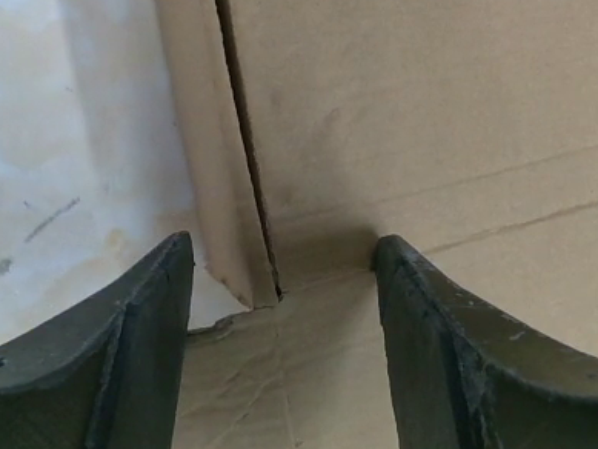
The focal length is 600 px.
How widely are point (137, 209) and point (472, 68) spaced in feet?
0.36

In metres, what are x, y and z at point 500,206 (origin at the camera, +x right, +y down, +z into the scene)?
(0.055, -0.005, 0.167)

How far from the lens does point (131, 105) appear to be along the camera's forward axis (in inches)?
7.21

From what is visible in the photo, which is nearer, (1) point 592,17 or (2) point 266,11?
(2) point 266,11

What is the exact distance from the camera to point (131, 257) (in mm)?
190

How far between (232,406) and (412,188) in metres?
0.07

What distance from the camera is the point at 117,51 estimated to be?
179 mm

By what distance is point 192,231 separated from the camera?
0.643 feet

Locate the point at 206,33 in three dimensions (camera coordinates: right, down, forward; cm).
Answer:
(-2.2, -4.6, 14.1)

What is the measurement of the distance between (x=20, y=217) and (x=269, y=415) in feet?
0.30

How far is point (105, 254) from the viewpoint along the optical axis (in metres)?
0.19

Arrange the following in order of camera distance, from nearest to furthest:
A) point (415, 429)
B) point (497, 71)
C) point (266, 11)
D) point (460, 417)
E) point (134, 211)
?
1. point (460, 417)
2. point (415, 429)
3. point (266, 11)
4. point (497, 71)
5. point (134, 211)

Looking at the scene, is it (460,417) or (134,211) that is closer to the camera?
(460,417)

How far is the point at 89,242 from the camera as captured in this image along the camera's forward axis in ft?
0.61

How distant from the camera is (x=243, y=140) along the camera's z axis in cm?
14.5

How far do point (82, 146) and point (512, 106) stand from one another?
12.6 centimetres

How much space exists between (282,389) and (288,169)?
5.6 cm

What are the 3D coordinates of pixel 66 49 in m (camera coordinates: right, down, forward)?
(-0.070, -0.052, 0.174)

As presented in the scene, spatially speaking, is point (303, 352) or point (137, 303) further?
point (303, 352)

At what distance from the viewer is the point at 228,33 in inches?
5.48

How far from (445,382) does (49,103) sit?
140 mm

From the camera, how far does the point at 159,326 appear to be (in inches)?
4.47

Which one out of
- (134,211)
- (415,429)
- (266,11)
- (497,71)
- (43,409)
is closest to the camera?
(43,409)
